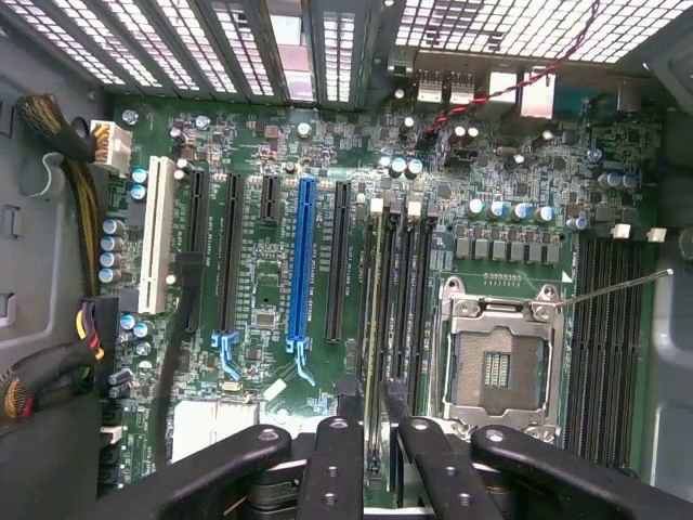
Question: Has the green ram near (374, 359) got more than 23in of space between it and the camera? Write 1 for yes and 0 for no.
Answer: 0

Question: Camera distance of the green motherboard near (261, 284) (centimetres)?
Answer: 24.6cm

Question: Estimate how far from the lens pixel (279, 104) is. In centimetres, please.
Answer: 24.6cm

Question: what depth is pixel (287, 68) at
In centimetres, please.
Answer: 20.3cm

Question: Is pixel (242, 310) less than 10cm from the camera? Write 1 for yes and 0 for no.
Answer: 0

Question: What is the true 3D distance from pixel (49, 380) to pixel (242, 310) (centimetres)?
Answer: 9.7cm

